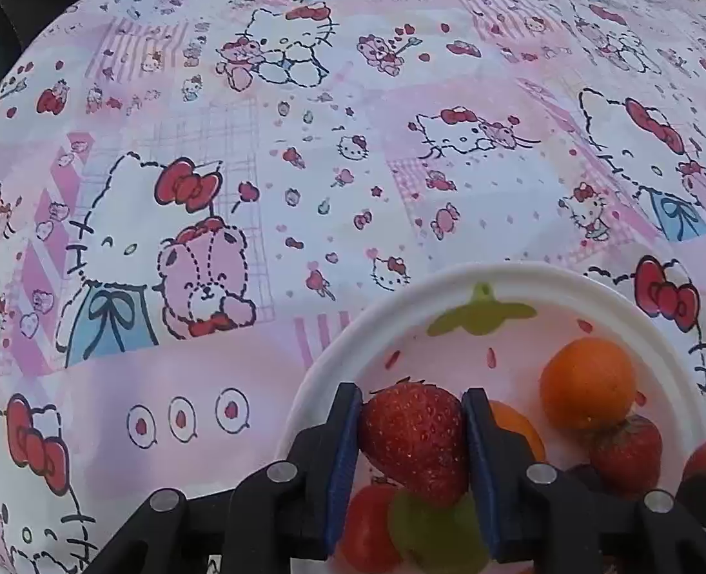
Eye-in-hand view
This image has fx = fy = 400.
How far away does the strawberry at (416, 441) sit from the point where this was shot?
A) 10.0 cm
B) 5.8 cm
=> A) 10.0 cm
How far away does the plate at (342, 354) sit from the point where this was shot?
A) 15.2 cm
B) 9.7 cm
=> A) 15.2 cm
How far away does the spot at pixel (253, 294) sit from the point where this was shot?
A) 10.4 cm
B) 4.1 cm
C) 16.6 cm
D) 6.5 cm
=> C) 16.6 cm
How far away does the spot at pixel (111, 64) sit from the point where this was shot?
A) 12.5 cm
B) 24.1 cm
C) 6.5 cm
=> B) 24.1 cm
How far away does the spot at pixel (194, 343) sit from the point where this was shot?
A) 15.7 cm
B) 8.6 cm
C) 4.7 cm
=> A) 15.7 cm
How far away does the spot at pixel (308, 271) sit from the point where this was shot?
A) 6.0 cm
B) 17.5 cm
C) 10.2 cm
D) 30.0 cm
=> B) 17.5 cm
